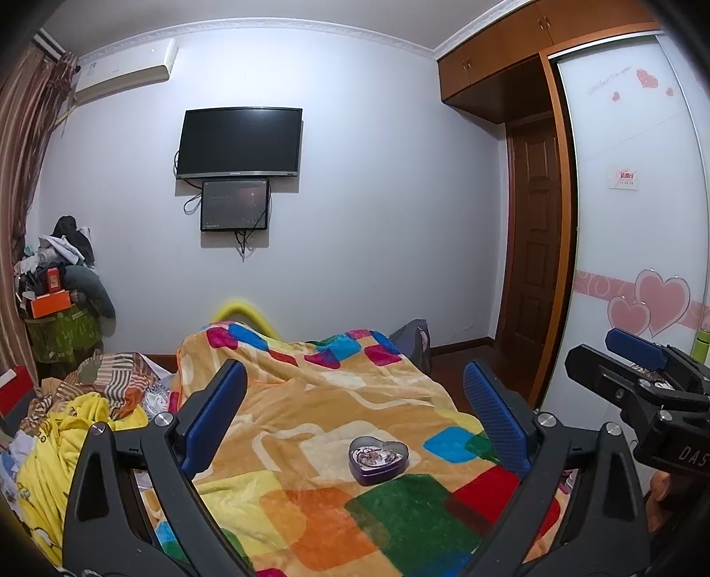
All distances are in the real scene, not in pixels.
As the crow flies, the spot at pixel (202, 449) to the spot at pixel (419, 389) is 0.783 m.
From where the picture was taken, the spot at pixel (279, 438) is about 0.432 m away.
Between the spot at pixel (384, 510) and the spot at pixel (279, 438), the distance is 0.235 m.
